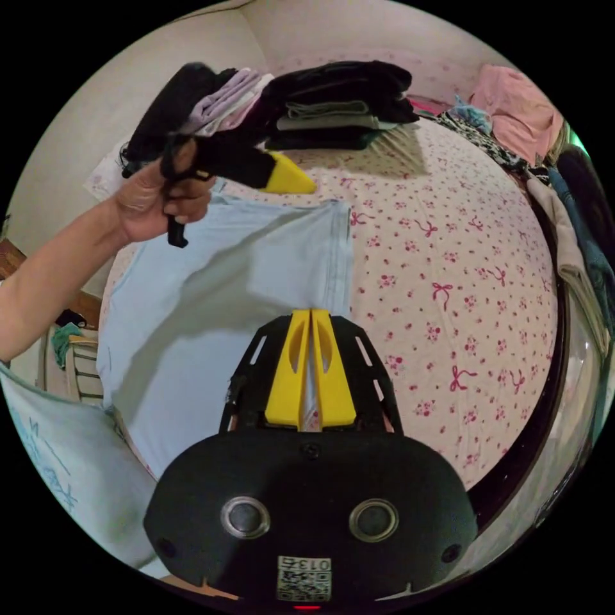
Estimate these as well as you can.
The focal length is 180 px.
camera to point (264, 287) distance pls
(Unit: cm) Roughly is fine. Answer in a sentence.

The distance from the camera to point (264, 287) is 22 centimetres.

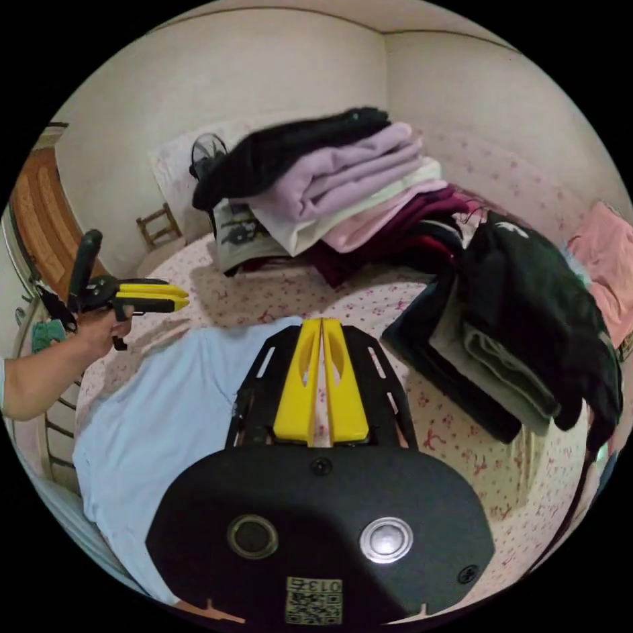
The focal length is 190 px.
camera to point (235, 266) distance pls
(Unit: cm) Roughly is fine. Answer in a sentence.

The distance from the camera to point (235, 266) is 38 centimetres.

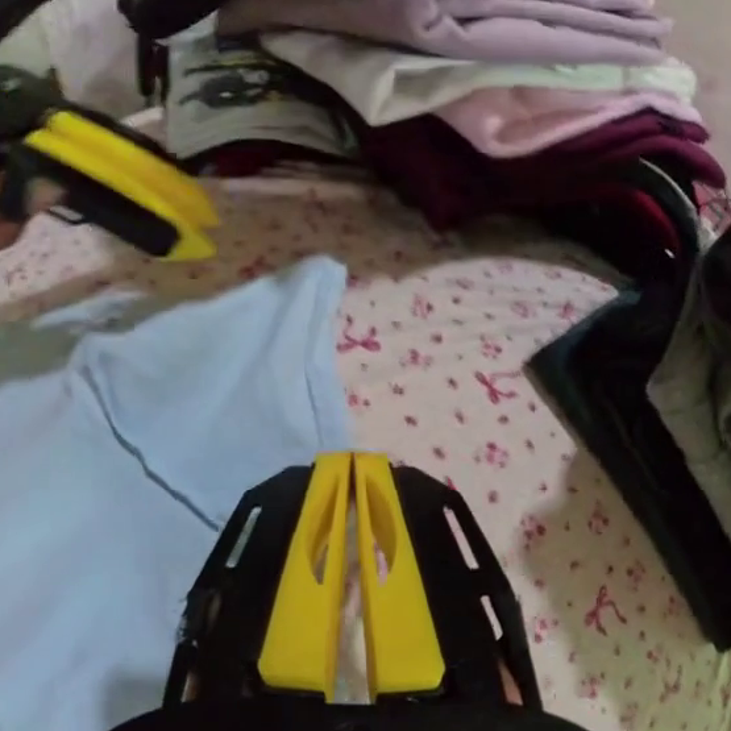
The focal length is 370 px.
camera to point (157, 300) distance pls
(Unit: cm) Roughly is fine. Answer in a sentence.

The distance from the camera to point (157, 300) is 24 centimetres.

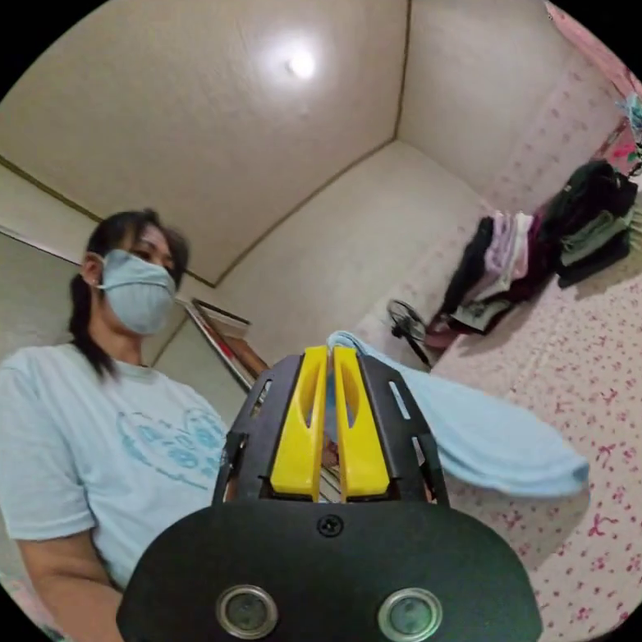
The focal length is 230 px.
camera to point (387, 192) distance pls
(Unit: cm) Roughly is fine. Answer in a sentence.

The distance from the camera to point (387, 192) is 258 centimetres.

